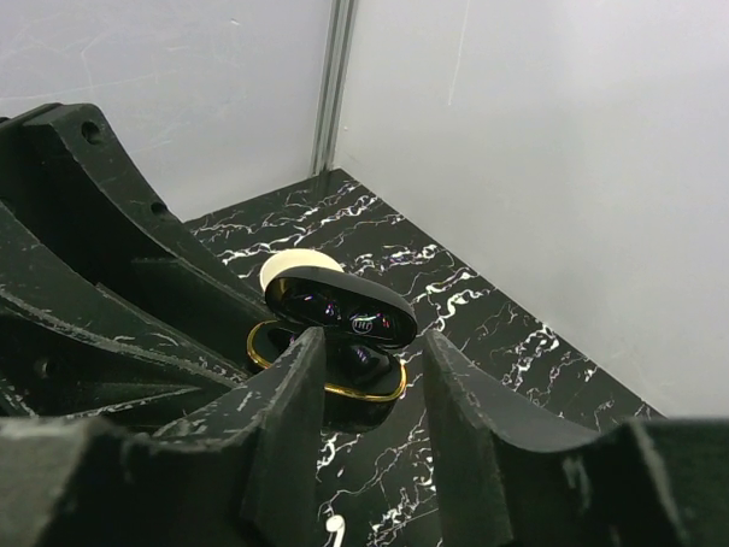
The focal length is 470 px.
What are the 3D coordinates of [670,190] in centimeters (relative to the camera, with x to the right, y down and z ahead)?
(35.8, -9.7, 54.0)

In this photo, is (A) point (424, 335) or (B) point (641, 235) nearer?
(B) point (641, 235)

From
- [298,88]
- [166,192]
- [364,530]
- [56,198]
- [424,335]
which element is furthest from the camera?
[298,88]

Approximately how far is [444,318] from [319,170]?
0.418 m

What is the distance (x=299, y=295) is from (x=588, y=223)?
57.4 centimetres

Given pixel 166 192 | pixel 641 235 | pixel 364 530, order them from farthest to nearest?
pixel 166 192 → pixel 641 235 → pixel 364 530

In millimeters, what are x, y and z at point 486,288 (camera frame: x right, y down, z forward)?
(203, 25, 782)

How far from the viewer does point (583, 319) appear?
693 mm

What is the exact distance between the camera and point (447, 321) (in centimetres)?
71.2

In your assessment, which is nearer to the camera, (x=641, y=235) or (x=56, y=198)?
(x=56, y=198)

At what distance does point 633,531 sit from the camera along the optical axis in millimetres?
33

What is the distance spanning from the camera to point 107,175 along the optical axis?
0.154 meters

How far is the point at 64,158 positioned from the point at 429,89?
2.155 feet

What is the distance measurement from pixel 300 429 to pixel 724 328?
2.095 feet

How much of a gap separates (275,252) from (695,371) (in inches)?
24.21

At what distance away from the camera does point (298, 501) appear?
105 millimetres

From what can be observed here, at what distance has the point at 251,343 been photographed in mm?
154

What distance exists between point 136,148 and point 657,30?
664 millimetres

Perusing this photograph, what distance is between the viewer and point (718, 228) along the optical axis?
20.44 inches

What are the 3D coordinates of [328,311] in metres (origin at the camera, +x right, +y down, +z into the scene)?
(-0.012, 0.013, 0.161)

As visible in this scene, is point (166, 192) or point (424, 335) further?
point (166, 192)

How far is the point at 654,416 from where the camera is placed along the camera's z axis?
0.655 meters

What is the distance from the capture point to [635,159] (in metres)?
0.554
